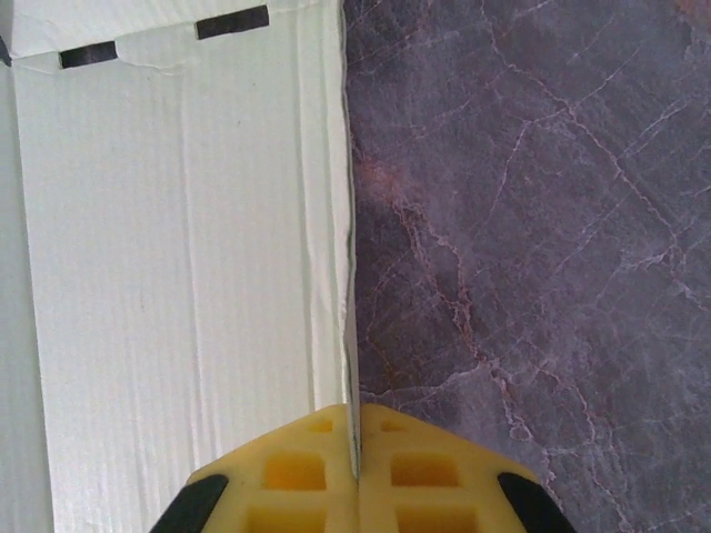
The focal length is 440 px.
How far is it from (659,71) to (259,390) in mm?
144

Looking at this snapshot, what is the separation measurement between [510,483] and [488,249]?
0.246 feet

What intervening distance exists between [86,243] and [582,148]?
14.4 cm

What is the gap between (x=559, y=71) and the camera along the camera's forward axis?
122mm

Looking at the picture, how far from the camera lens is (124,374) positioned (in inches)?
4.84

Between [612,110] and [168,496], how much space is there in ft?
0.552

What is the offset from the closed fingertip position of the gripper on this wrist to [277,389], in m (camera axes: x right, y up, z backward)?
(-0.023, 0.000, -0.027)

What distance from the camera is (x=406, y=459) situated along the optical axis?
71mm

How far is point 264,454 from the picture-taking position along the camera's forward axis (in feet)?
0.231

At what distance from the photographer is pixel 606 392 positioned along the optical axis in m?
0.128

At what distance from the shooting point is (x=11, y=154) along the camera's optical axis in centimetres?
12.3

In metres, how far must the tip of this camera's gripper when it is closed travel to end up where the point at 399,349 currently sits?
0.038

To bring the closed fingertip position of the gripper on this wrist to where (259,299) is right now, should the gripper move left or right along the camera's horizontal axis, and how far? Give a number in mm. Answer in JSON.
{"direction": "left", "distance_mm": 28}

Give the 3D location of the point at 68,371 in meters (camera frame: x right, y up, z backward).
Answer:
(-0.084, -0.031, -0.124)

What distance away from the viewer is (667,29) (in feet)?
0.397

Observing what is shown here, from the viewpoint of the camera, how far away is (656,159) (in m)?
0.123

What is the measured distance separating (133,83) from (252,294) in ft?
0.219

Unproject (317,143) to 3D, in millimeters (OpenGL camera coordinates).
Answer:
(-12, 32, -118)

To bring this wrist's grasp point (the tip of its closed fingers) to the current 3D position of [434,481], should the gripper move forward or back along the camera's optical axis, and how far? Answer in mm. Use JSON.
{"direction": "back", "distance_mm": 20}

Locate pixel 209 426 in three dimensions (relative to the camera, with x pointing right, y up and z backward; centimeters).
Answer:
(-4.3, -4.6, -12.2)

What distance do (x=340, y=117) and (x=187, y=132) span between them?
4.2cm

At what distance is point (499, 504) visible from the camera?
5.7cm
